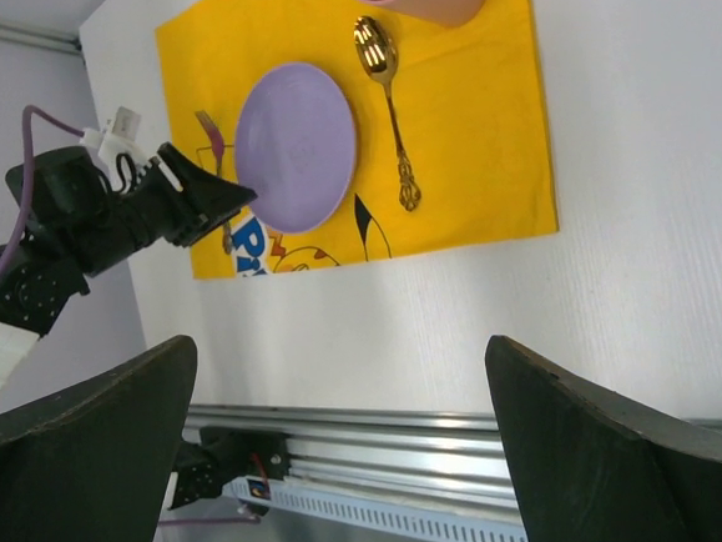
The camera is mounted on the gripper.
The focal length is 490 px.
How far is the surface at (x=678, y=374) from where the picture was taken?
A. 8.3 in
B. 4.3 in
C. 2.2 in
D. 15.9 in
D. 15.9 in

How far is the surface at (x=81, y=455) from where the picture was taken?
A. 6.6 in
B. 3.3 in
B. 3.3 in

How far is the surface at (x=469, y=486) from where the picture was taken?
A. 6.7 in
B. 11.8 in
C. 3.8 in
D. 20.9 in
D. 20.9 in

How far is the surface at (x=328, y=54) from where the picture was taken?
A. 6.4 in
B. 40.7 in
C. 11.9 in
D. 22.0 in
D. 22.0 in

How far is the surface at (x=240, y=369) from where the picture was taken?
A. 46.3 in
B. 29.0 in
B. 29.0 in

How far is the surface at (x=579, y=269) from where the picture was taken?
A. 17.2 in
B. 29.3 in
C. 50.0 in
A. 17.2 in

